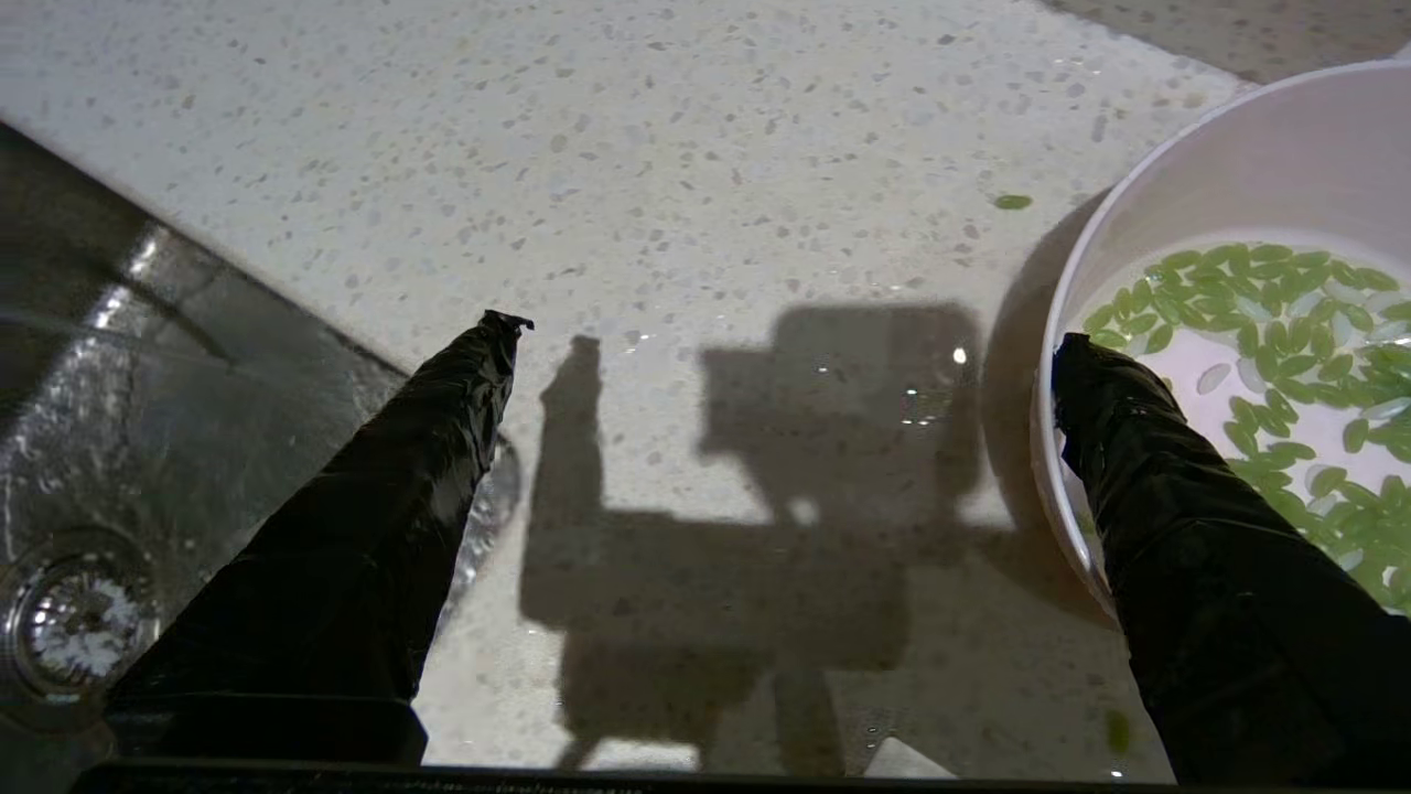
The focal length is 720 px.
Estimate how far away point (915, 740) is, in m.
0.152
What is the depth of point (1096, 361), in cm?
11.1
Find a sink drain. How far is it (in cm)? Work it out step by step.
Pixel: (75, 588)
Opposite edges: (78, 528), (78, 728)
Span in the image = 728 - 528 = 200 px
True span: about 11.6 cm
Depth = focal length * true span / span in the image = 720 * 11.6 / 200 = 41.8 cm
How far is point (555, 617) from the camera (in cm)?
16.5
